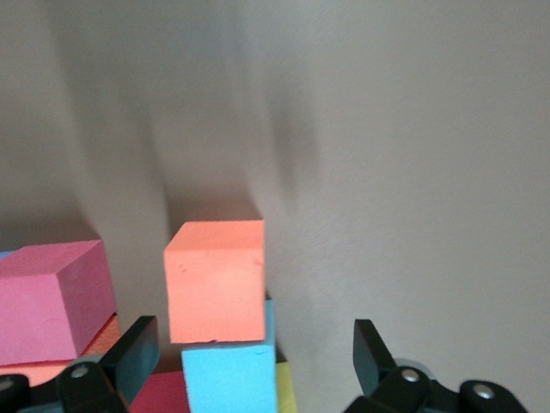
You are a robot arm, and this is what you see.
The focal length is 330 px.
The sideways and vertical offset from the gripper's axis to the orange block seen at x=43, y=372 is 140 millimetres left and 45 millimetres down.
The sideways and vertical offset from the gripper's axis to the yellow-green block seen at x=285, y=391 is 17 millimetres right and 105 millimetres down.
The sideways and vertical offset from the gripper's axis to the salmon-pink block seen at x=212, y=257 is 26 millimetres left and 33 millimetres up.
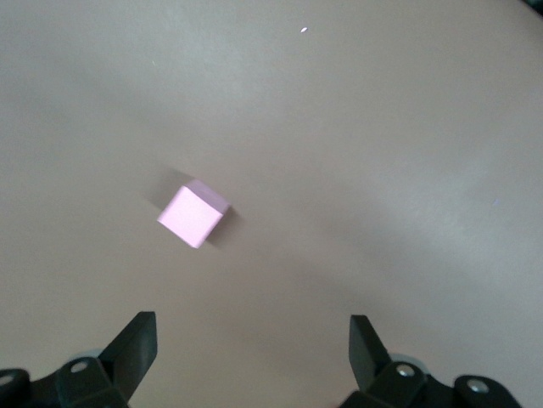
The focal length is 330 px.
The sideways and vertical offset from the gripper's axis to the pink cube is 98 millimetres left and 28 millimetres up.
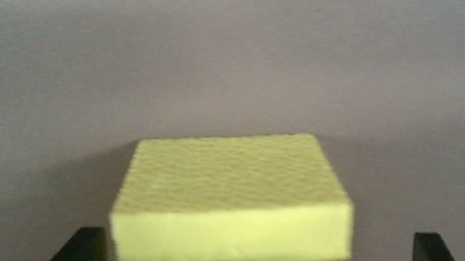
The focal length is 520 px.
The sideways and vertical offset from the gripper's axis to the yellow-green block is 5 millimetres left and 25 millimetres up.
